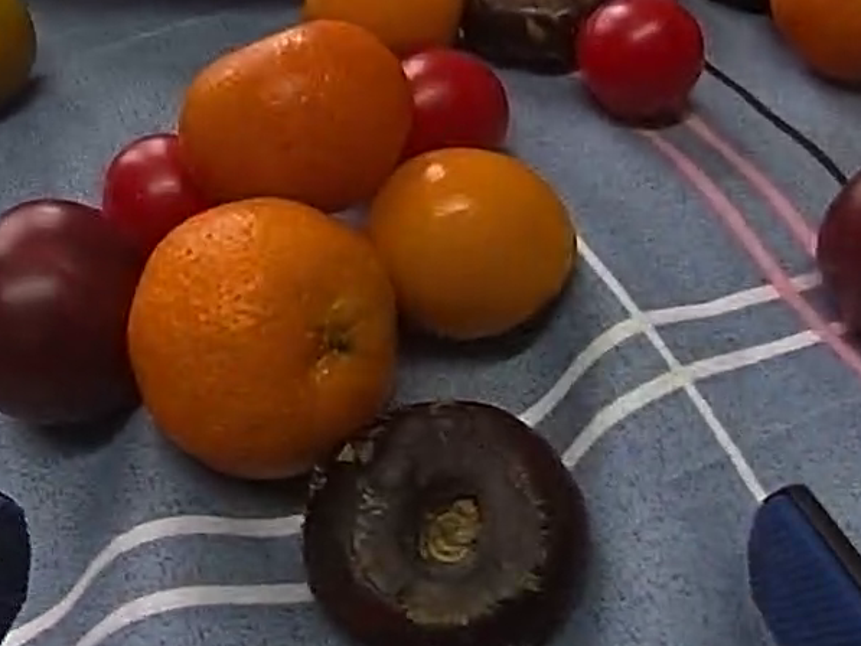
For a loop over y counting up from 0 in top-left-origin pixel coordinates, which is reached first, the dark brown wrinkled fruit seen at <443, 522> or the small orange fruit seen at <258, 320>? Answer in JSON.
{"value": "the small orange fruit"}
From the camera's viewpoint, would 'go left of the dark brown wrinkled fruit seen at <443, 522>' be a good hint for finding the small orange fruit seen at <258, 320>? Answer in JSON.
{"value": "yes"}
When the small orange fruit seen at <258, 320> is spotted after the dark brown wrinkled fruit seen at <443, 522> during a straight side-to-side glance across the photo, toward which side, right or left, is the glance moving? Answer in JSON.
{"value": "left"}
